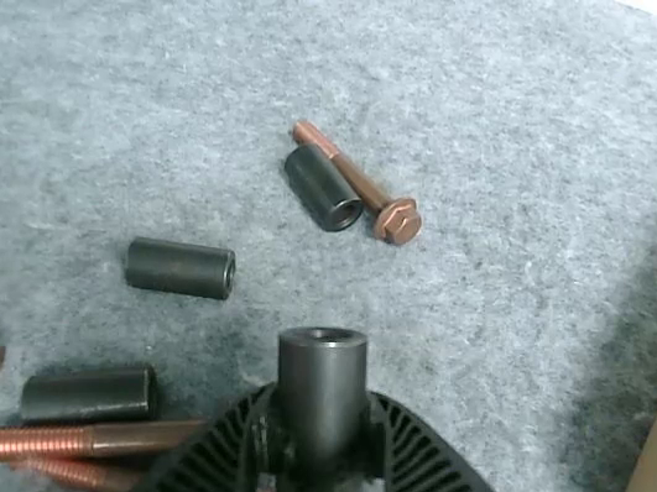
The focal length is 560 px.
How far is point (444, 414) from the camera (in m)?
0.180
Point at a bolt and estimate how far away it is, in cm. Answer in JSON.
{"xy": [355, 184], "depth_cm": 21.9}
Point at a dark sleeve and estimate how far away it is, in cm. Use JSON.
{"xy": [322, 409], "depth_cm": 11.3}
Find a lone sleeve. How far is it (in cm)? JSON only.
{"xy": [182, 267], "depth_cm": 18.3}
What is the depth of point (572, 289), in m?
0.217
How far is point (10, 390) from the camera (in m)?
0.167
